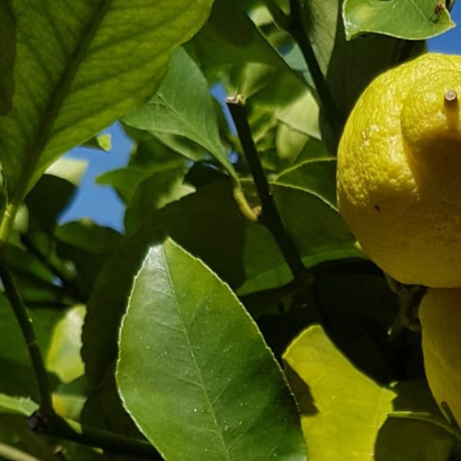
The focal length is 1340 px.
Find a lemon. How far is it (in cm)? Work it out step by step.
Location: (439, 170)
Edge pixels: (430, 284), (447, 55)
Apparent size = √((447 − 430)² + (284 − 55)²) = 230 px
True size ≈ 6.9 cm
Depth = focal length × true size ÷ apparent size = 1340 × 6.9 ÷ 230 = 40.2 cm
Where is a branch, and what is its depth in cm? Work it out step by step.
Location: (269, 201)
Edge pixels: (230, 98), (311, 306)
Apparent size = √((311 − 230)² + (306 − 98)²) = 223 px
True size ≈ 8.2 cm
Depth = focal length × true size ÷ apparent size = 1340 × 8.2 ÷ 223 = 49.3 cm
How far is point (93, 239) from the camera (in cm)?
60.1
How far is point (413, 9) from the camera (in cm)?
42.5
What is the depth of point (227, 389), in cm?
42.2
